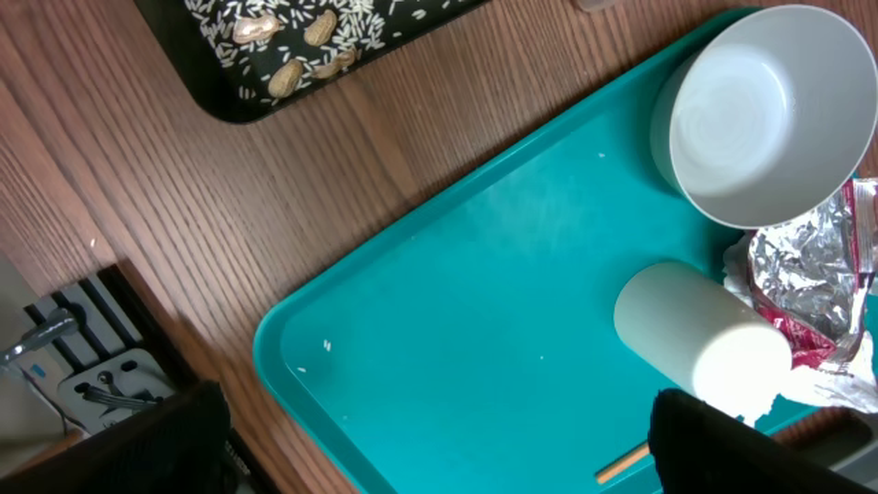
Prompt: How is the cup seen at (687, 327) positioned relative to the camera? Give its x, y, z in centimetres, where the axes are x right, y down, z forward.
Response: (14.3, 4.6, 25.6)

